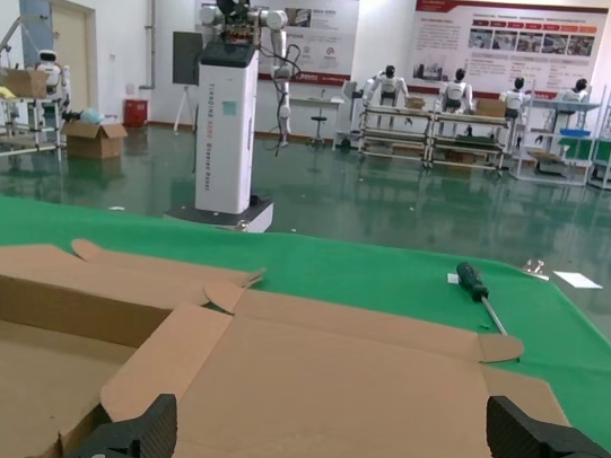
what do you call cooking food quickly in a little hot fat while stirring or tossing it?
sautéing

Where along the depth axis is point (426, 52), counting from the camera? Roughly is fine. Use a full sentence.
The distance from the camera to point (426, 52) is 20 feet.

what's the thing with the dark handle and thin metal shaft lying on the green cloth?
it's a screwdriver.

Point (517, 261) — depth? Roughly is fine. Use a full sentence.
In this image, the depth of point (517, 261) is roughly 10 feet.

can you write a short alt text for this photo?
an open cardboard box on a green-covered table, with several robots around a workshop with a shiny green floor.

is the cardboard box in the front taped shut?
no, its flaps are folded open.

